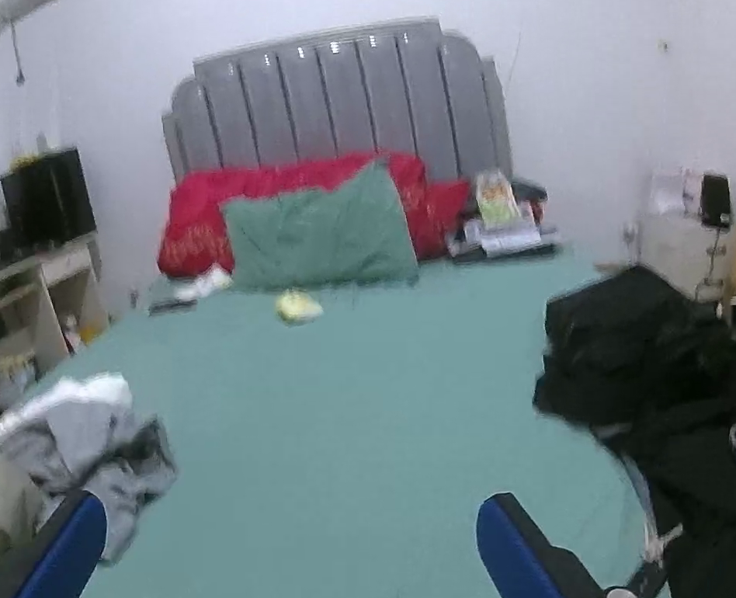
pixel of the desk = (8,318)
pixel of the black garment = (661,357)
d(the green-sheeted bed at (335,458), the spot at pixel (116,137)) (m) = 2.02
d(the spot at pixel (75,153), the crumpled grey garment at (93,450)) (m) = 1.84
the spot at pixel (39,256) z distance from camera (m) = 1.68
